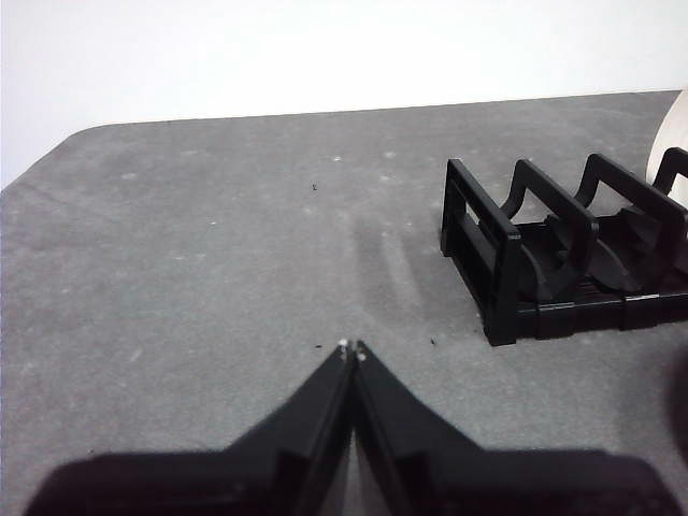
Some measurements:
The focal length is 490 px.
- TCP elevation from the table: 4.6 inches
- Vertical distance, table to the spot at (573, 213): 2.8 inches
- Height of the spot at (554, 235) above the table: 0.6 inches
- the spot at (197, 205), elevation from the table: 0.0 inches
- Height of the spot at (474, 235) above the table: 1.5 inches
